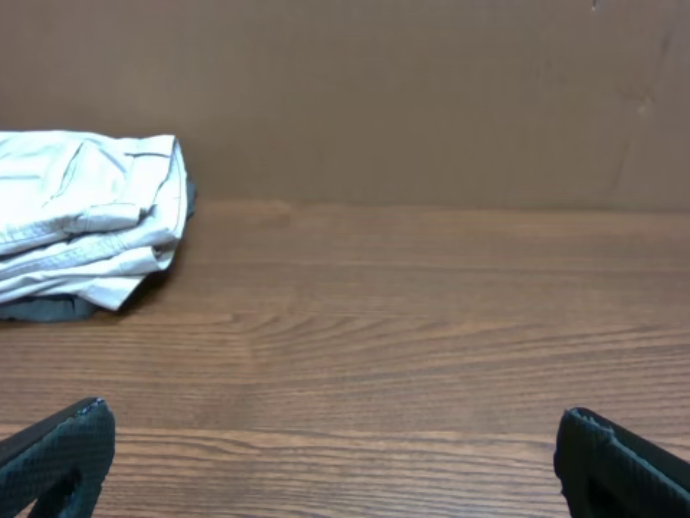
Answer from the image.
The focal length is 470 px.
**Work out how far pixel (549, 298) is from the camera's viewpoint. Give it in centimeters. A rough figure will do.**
around 45 cm

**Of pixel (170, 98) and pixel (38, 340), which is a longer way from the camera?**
pixel (170, 98)

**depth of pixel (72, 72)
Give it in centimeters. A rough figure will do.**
around 53 cm

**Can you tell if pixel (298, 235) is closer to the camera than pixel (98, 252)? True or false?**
false

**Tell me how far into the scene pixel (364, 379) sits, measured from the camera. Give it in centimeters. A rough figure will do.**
around 34 cm

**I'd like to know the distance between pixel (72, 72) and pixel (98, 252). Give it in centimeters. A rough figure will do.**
around 29 cm

